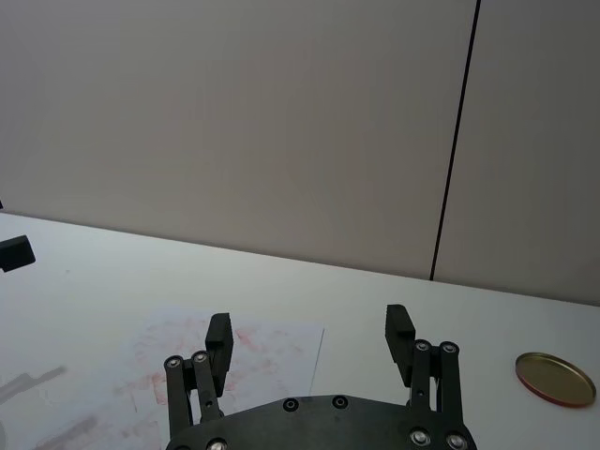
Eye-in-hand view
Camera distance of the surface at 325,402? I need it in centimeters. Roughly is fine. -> approx. 10 cm
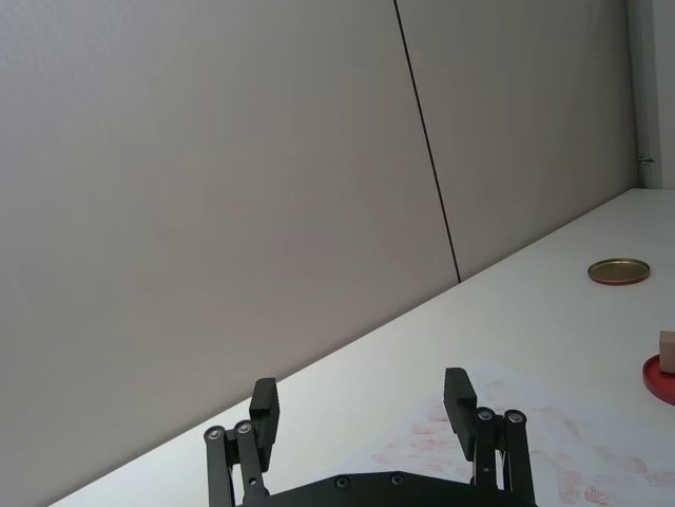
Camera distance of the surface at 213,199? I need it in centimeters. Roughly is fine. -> approx. 43 cm
